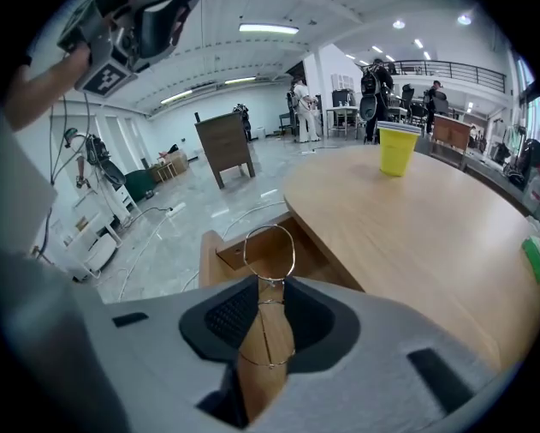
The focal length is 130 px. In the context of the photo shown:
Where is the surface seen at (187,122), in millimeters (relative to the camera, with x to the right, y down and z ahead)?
(-3509, -3980, 4139)

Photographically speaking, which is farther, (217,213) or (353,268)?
(217,213)

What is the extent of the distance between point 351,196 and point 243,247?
17.5 cm

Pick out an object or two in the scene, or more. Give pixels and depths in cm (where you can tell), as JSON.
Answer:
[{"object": "oval wooden table", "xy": [406, 228]}, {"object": "open wooden drawer", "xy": [209, 254], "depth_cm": 17.8}, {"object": "yellow cup", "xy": [397, 148]}]

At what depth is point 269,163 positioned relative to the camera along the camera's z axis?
74.93 inches

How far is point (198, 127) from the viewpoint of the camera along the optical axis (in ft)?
3.311

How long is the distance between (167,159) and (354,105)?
17.661ft

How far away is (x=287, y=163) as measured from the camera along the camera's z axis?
1755mm

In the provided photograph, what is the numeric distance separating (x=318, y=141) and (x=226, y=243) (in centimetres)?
336.6

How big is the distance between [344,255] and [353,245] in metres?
0.014

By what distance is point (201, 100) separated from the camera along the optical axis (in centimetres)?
384.4

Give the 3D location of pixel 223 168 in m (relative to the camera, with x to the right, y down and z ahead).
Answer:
(-0.520, -0.537, 1.340)

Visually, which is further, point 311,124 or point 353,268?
point 311,124

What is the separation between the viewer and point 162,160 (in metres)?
3.071

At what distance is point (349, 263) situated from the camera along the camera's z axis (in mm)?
85

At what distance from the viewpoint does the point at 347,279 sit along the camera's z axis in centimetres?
8.3

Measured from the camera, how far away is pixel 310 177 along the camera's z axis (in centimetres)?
20.6
